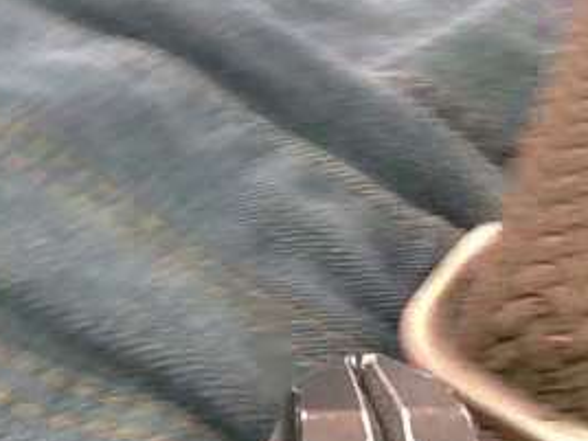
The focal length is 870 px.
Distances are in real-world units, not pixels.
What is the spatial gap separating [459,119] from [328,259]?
0.065 m

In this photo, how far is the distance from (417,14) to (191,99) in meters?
0.107

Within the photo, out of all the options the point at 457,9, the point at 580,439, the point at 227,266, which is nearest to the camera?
the point at 580,439

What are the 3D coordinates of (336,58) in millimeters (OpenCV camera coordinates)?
(8, -31, 175)

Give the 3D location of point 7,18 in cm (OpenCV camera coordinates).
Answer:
(-5.1, -3.6, 16.0)

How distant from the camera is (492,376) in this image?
0.354 ft

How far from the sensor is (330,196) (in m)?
0.144

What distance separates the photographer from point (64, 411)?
0.100m

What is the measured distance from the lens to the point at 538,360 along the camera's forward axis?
0.105 meters

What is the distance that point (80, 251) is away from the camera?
0.392 ft

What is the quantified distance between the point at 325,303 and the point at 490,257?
24 millimetres

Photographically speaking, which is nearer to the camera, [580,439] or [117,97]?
[580,439]

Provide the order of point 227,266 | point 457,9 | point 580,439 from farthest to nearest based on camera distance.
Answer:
point 457,9
point 227,266
point 580,439

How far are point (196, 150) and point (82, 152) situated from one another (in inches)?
0.75

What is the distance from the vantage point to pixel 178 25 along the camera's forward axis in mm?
174

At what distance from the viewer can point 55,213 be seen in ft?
0.404

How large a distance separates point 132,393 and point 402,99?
87mm

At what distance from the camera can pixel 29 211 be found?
12.2cm

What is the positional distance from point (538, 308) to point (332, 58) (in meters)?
0.082

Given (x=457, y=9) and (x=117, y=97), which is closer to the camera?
(x=117, y=97)

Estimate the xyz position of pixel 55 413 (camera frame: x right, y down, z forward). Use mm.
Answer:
(-28, 23, 99)

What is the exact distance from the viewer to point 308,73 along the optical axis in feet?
0.555

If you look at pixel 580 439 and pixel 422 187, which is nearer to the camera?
pixel 580 439
